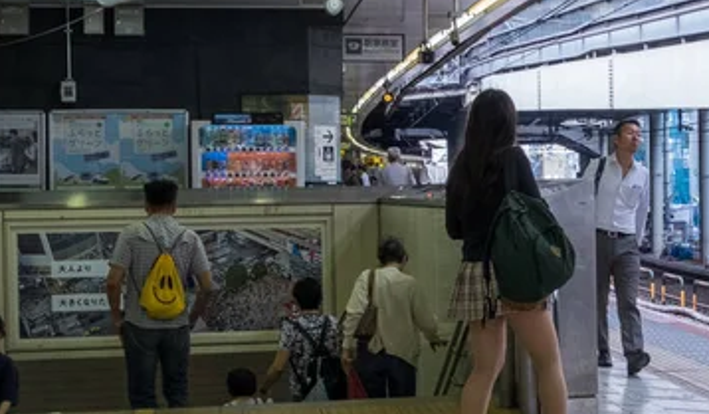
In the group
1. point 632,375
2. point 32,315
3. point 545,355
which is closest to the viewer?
point 545,355

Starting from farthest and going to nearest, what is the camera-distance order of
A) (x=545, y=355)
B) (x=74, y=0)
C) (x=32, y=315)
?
(x=74, y=0) > (x=32, y=315) > (x=545, y=355)

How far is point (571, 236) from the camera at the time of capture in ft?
13.7

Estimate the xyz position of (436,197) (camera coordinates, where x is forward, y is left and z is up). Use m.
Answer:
(6.19, -0.54, 0.07)

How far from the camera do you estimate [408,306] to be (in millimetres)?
5305

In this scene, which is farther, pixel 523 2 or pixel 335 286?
pixel 523 2

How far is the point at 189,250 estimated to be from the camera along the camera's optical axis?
17.2 ft

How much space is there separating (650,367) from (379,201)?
2.67 metres

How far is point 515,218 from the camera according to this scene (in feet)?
10.7

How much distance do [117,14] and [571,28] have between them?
52.6ft

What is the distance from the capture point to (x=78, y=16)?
391 inches

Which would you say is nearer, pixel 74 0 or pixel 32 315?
pixel 32 315

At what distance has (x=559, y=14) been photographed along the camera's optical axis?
22198 mm

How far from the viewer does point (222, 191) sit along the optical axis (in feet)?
25.6

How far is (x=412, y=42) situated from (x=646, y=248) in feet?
65.3

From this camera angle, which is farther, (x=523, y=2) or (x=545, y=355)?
(x=523, y=2)

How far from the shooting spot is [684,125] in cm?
2660

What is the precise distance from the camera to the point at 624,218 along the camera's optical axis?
18.8ft

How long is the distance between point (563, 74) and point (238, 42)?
14.6 m

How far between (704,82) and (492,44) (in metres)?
7.37

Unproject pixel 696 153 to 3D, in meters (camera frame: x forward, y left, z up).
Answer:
(28.42, -10.08, 1.60)

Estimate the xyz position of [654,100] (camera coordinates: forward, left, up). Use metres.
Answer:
(19.27, -6.04, 2.17)

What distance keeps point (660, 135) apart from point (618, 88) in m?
10.6
